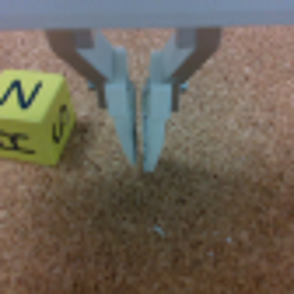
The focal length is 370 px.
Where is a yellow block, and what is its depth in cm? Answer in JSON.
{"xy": [29, 113], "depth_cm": 17.4}
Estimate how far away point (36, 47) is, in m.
0.265
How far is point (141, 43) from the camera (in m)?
0.265
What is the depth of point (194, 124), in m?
0.214
